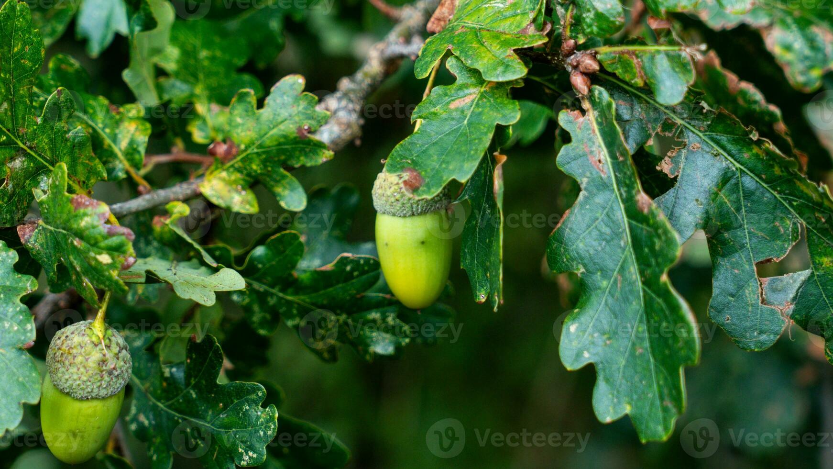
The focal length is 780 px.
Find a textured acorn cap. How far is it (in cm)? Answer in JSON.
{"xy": [88, 362], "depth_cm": 17.3}
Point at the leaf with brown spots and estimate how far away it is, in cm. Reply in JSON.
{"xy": [621, 279], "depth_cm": 16.3}
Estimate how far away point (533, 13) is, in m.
0.165
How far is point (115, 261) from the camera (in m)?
0.154
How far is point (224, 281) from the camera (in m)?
0.172
